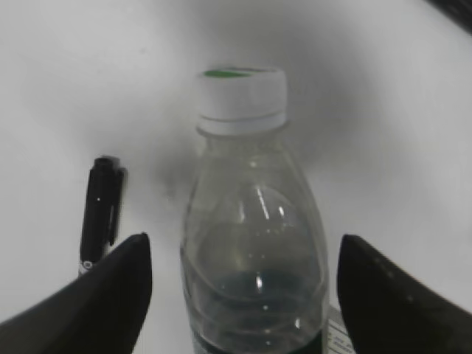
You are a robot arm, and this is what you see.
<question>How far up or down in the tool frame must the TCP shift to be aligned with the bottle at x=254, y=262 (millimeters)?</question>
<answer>down: 24 mm</answer>
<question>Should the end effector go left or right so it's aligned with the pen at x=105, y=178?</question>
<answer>left</answer>
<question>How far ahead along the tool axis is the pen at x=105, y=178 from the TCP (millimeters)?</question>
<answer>42 mm</answer>
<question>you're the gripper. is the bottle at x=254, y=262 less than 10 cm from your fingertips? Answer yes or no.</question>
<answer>yes</answer>
